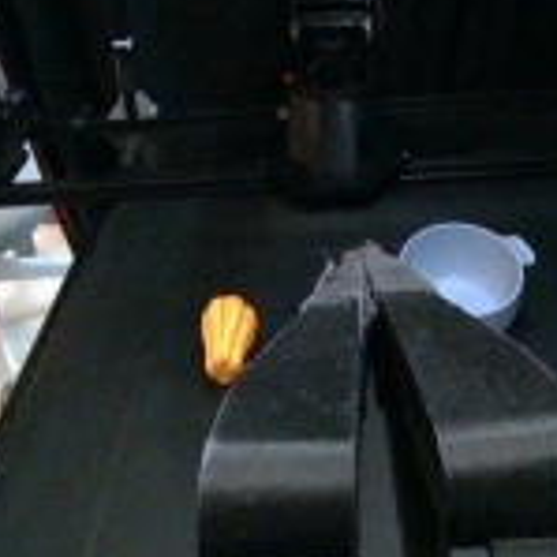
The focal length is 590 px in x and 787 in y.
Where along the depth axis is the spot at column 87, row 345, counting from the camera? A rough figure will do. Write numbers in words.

Twenty-six inches.

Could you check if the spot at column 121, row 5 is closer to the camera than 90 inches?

Yes.

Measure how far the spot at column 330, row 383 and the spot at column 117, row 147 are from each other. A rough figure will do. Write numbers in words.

Thirty-seven inches.

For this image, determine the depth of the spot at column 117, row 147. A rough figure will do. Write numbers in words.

Thirty-eight inches.

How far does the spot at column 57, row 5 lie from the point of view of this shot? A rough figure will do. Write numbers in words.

Forty inches.

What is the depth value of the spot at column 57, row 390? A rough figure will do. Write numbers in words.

Twenty-four inches.

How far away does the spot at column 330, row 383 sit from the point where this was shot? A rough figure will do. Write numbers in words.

Three inches.

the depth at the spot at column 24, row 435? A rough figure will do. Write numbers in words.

Twenty-three inches.

